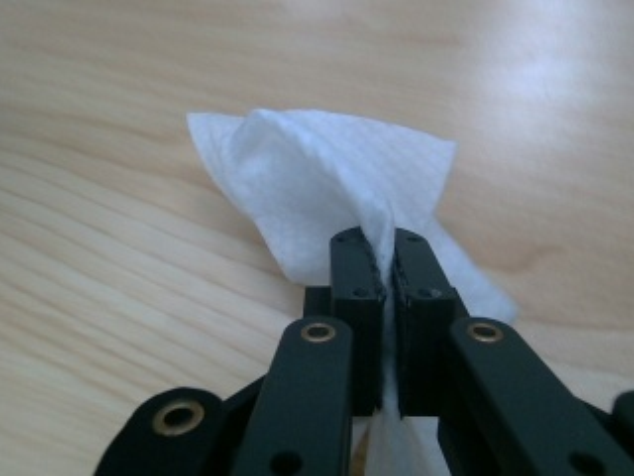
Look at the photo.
The white tissue at (317, 183) from the spot at (193, 72), distance? Reply in plain English.
~108 millimetres
how far apart the spot at (607, 350) and the spot at (86, 94)
Reply in plain English.
About 206 millimetres apart.
Guess how far the white tissue at (317, 183) is from the lens. Reply in plain English.
I'd estimate 110 millimetres.
The spot at (151, 252) to the spot at (468, 135), how far? Reply in plain English.
That's roughly 117 millimetres.
Give me the depth of the spot at (480, 145). Reply in plain English.
I'd say 153 millimetres.
